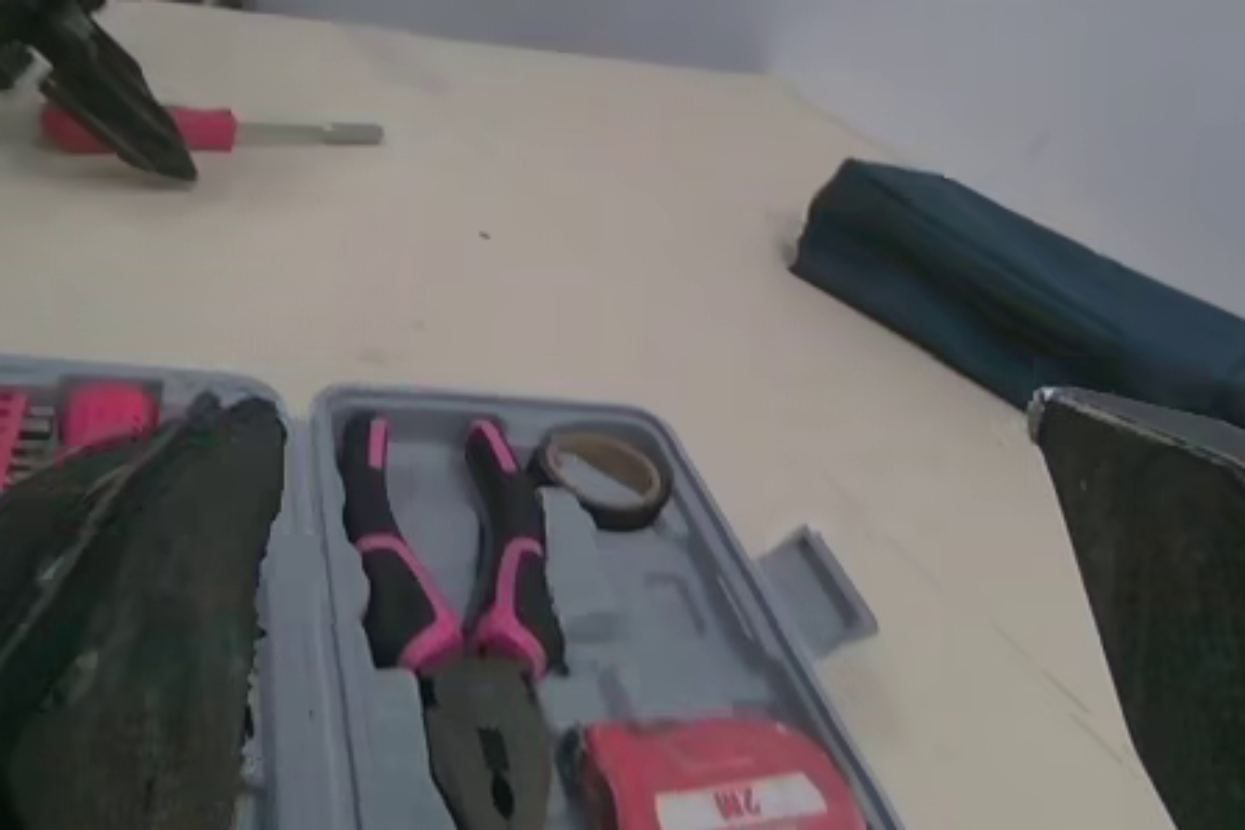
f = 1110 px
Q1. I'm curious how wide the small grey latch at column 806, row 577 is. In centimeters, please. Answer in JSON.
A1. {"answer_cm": 1.9}

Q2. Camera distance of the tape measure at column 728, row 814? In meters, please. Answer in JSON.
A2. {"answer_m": 0.235}

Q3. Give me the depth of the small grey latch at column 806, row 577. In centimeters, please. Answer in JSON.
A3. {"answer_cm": 31.2}

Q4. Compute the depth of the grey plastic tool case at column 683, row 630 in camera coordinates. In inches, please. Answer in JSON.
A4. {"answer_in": 11.9}

